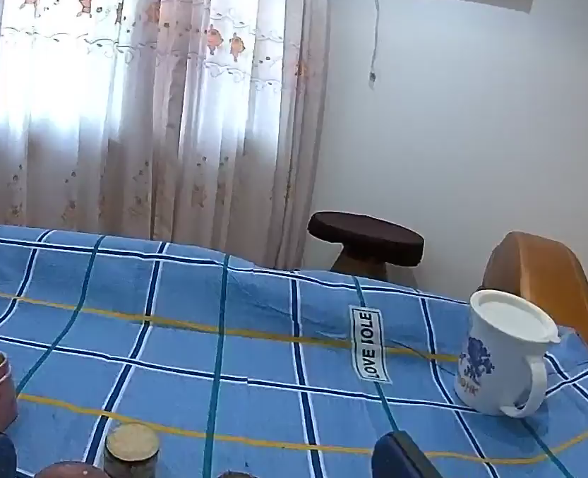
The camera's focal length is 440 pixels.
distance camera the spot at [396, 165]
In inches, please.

The camera is 99 in from the spot at [396, 165].

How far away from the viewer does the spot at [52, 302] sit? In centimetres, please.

It's about 41 cm away.

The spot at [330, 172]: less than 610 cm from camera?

Yes

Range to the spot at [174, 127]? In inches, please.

It's roughly 62 in from the lens.

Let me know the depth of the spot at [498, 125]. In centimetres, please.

Roughly 221 cm.

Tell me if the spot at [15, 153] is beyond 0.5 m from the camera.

Yes

